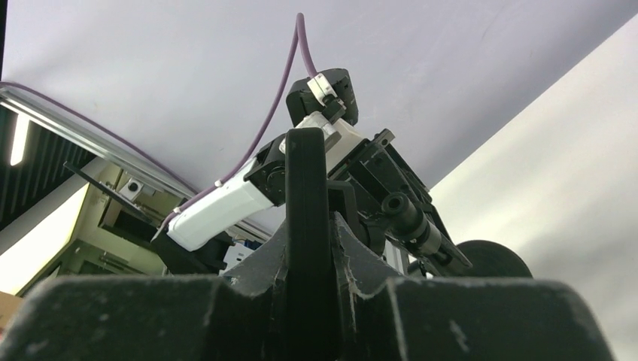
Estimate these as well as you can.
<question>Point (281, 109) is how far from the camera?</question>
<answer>0.709m.</answer>
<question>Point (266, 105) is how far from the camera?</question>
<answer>0.702m.</answer>
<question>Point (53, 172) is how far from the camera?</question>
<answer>3.649m.</answer>
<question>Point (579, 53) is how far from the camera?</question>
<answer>0.600m.</answer>
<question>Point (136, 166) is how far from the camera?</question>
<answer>0.791m.</answer>
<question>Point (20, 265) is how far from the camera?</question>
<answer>3.585m.</answer>
